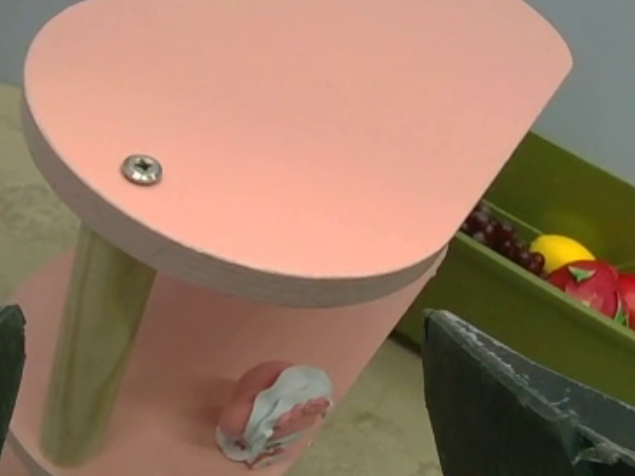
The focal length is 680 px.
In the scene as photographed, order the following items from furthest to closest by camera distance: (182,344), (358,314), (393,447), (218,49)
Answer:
(393,447) → (358,314) → (182,344) → (218,49)

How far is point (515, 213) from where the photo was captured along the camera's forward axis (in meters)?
0.870

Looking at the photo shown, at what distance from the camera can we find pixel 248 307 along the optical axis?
0.414m

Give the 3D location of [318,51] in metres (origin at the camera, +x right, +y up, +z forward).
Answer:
(0.000, 0.088, 0.317)

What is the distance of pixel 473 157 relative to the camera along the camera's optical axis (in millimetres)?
297

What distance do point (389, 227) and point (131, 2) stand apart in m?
0.153

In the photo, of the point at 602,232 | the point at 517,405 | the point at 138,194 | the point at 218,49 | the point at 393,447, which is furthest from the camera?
the point at 602,232

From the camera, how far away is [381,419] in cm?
64.2

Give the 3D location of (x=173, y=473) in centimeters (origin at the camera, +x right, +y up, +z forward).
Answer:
(-6.9, -11.2, 32.3)

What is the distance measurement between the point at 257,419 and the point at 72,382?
0.277ft

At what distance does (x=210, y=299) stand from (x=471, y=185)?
0.621ft

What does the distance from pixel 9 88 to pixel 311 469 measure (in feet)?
1.863

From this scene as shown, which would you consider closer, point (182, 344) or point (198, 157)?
point (198, 157)

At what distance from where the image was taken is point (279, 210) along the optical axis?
22.6 cm

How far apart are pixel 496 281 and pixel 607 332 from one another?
0.318 feet

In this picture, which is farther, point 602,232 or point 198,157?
point 602,232

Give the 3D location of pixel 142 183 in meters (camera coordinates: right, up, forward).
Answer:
(-0.055, 0.017, 0.209)

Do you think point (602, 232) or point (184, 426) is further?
point (602, 232)

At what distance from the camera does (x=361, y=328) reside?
17.27 inches

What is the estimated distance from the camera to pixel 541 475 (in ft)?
0.301

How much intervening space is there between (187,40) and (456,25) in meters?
0.189

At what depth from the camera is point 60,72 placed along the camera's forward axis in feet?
0.769

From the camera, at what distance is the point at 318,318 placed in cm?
43.0
